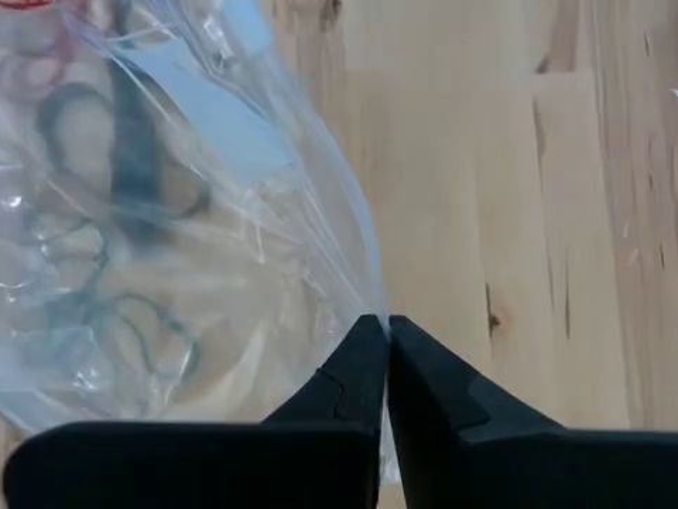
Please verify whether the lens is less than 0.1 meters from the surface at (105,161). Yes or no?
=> No.
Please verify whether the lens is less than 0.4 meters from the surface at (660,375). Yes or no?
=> Yes.
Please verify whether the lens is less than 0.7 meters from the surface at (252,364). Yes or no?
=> Yes.
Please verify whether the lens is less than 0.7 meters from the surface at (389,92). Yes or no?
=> Yes.
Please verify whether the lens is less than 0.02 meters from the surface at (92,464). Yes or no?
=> No.
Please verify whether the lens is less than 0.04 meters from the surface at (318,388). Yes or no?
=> No.
